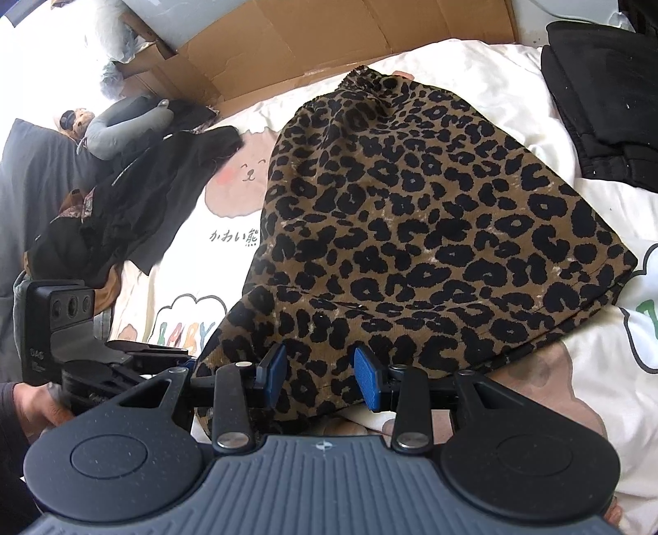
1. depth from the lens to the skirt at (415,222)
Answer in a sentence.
The camera sees the skirt at (415,222) at a depth of 10.1 in.
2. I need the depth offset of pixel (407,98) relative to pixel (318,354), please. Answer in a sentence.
How much farther pixel (407,98) is than pixel (318,354) from the camera: 4.2 in.
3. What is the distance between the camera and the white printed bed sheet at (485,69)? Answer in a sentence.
The camera is separated from the white printed bed sheet at (485,69) by 11.8 in.
